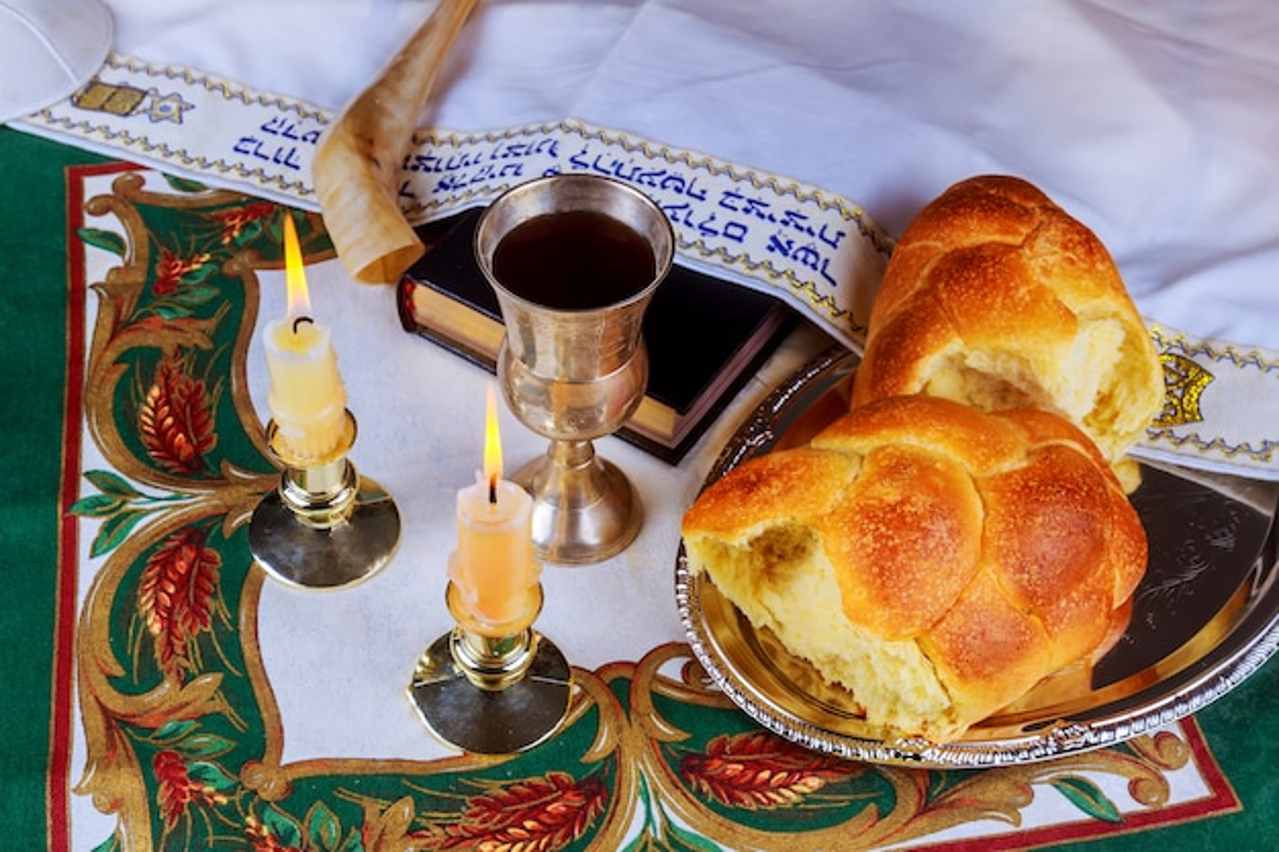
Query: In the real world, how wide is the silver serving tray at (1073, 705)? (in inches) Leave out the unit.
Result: 8.9
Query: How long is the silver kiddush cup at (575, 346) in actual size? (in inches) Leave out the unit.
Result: 5.7
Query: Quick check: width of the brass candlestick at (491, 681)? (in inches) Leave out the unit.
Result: 2.6
